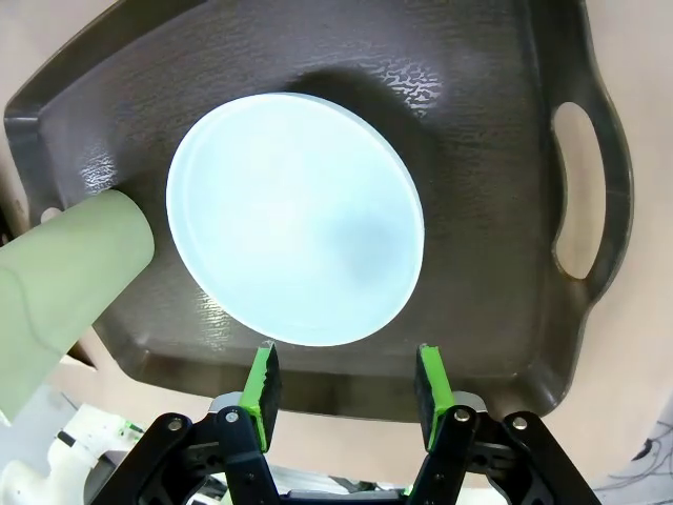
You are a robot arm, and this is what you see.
(1) Say the depth of pixel column 493, row 186.
(A) 8 cm
(B) 17 cm
Solution: B
(2) Say the depth of the pale green cup at column 63, row 285.
(A) 38 cm
(B) 158 cm
(C) 77 cm
(D) 18 cm
Solution: D
(3) Say the depth of pixel column 590, row 46.
(A) 17 cm
(B) 12 cm
Solution: B
(4) Say the depth of pixel column 558, row 219.
(A) 16 cm
(B) 9 cm
(C) 29 cm
(D) 5 cm
Solution: A
(5) Say the depth of pixel column 162, row 372.
(A) 8 cm
(B) 36 cm
(C) 14 cm
(D) 22 cm
Solution: B
(6) Say the depth of pixel column 245, row 410.
(A) 11 cm
(B) 7 cm
(C) 17 cm
(D) 28 cm
Solution: A
(7) How far does pixel column 66, row 58 lie from the point of view of this shot?
(A) 38 cm
(B) 27 cm
(C) 19 cm
Solution: C
(8) What distance is there between pixel column 590, row 46 and the pale green cup at column 63, row 285?
(A) 8 cm
(B) 4 cm
(C) 29 cm
(D) 15 cm
Solution: C
